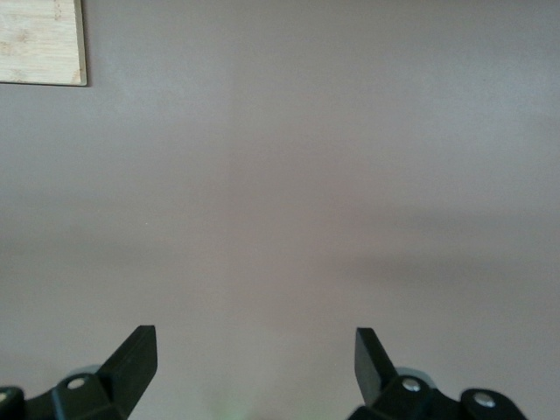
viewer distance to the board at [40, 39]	50.6 cm
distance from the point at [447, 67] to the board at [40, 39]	61.5 cm
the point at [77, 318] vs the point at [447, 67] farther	the point at [77, 318]
